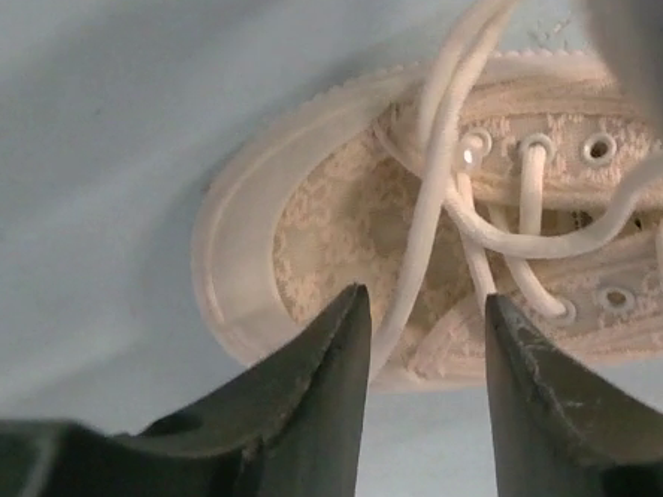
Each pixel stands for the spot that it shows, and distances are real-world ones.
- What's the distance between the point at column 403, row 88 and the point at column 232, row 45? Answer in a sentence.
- The estimated distance from the point at column 232, row 45 to the point at column 403, row 88 is 8 cm.
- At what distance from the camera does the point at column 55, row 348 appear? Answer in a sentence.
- The z-distance from the camera to the point at column 55, row 348 is 26 cm.
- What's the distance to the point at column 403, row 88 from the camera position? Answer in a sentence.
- From the viewpoint of this photo, the point at column 403, row 88 is 17 cm away.
